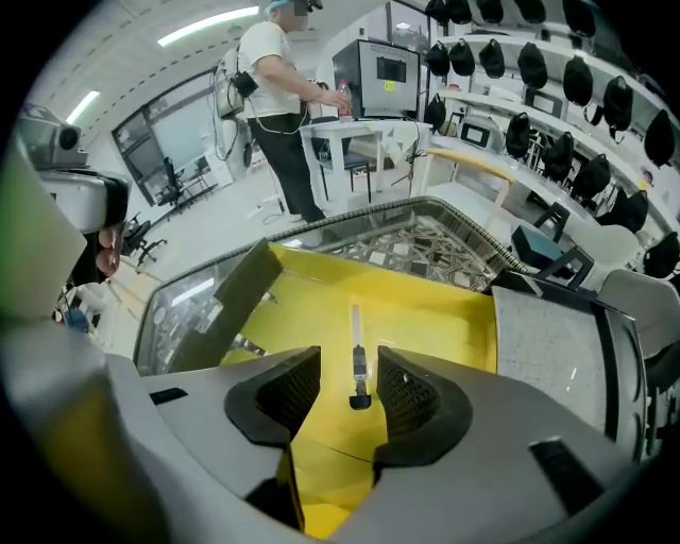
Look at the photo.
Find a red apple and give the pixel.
There isn't a red apple in this view.

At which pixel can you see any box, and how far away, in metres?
[425, 320], 0.141 m

